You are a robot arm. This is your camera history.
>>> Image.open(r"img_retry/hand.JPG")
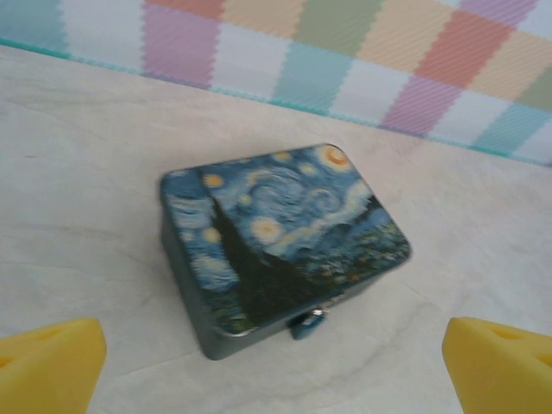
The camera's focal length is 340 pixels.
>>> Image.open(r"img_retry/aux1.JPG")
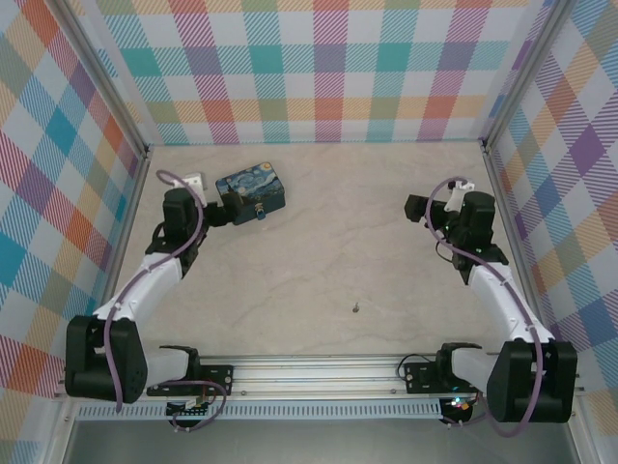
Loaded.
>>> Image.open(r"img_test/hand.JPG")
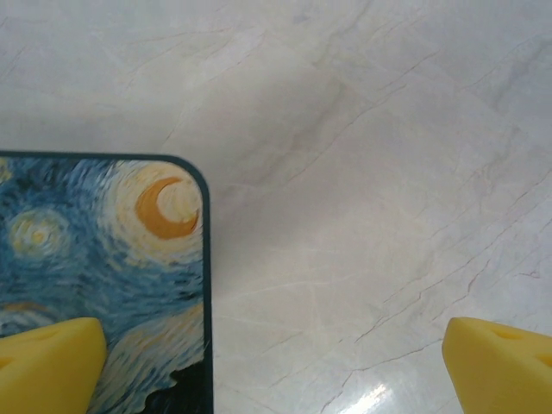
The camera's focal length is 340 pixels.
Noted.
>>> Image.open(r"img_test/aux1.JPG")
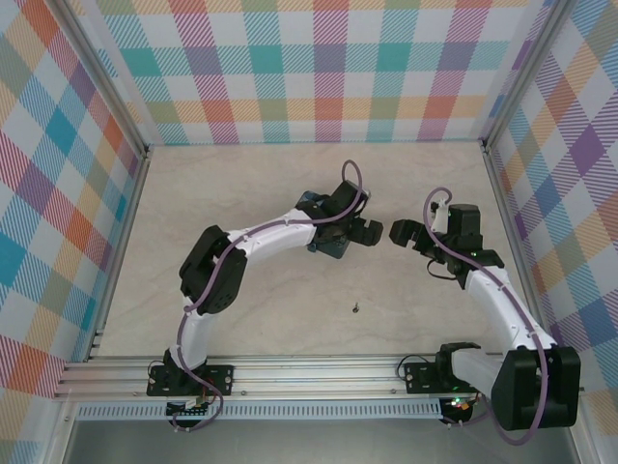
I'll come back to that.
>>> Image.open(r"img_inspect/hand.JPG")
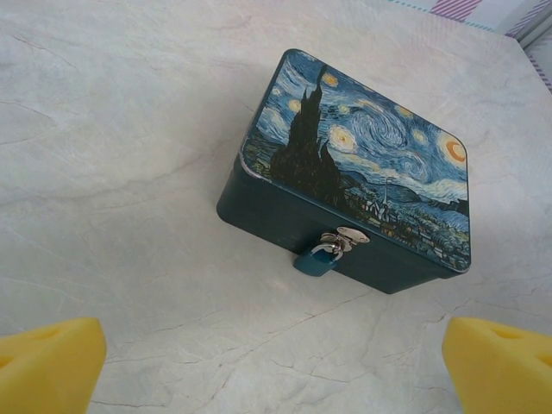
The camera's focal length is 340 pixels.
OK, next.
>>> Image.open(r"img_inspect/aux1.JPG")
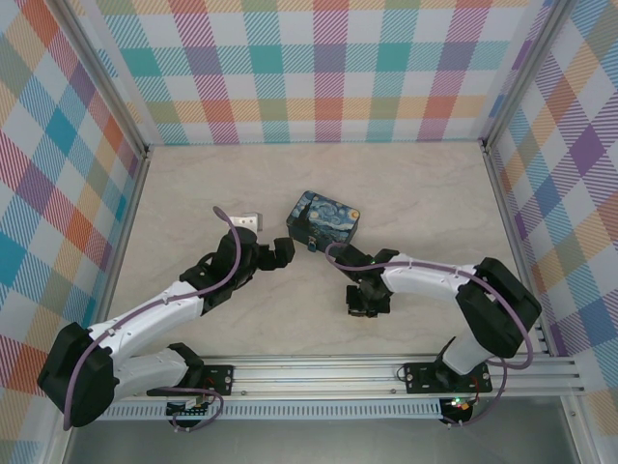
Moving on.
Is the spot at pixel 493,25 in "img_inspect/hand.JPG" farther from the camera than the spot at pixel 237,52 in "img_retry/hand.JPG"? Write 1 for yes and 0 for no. 1
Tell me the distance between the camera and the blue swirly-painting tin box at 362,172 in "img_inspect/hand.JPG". 228 millimeters
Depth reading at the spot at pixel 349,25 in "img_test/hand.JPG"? 230 millimeters
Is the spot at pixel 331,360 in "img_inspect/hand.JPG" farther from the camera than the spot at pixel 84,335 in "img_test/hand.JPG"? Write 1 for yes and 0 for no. 1
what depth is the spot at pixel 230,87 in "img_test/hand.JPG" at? 202 millimeters
